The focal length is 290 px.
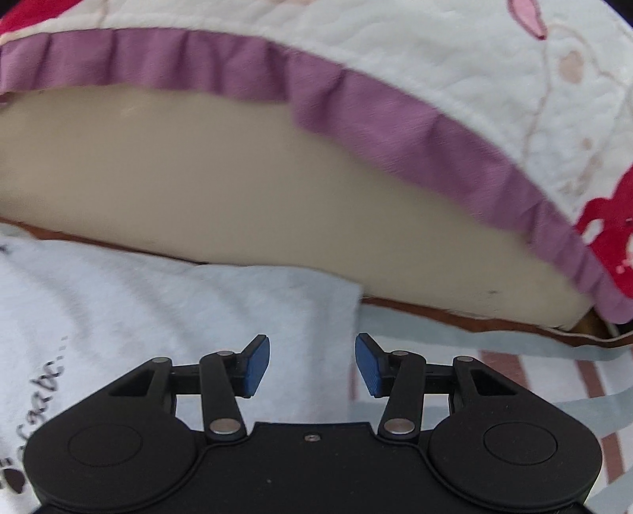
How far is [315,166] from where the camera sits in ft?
0.70

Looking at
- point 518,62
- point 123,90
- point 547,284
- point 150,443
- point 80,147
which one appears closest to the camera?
point 150,443

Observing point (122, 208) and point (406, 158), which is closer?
point (406, 158)

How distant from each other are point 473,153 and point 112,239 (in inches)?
14.29

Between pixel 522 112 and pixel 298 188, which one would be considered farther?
pixel 298 188

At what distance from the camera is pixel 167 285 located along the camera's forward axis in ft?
0.88

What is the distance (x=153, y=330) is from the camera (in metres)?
0.23

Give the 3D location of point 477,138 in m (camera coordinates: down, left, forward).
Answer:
(-0.086, -0.106, 0.151)

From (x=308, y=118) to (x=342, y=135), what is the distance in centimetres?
2.6

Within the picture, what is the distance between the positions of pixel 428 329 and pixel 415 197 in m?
0.14

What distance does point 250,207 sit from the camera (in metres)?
0.24

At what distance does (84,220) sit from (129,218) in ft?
0.27

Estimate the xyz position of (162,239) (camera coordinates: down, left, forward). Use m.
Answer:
(-0.036, 0.155, 0.279)

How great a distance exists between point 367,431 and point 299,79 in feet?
0.62

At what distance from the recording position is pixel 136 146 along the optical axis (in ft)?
0.69

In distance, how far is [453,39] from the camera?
12.3 cm

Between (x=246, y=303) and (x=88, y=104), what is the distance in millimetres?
251

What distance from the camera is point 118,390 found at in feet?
0.23

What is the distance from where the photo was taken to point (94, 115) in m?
0.19

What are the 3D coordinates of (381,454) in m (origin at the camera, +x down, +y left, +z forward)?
(0.035, -0.014, 0.049)

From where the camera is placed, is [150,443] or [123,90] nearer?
[150,443]

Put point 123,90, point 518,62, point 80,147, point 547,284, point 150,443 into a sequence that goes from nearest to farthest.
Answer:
point 150,443 < point 518,62 < point 123,90 < point 80,147 < point 547,284

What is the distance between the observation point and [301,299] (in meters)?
0.27
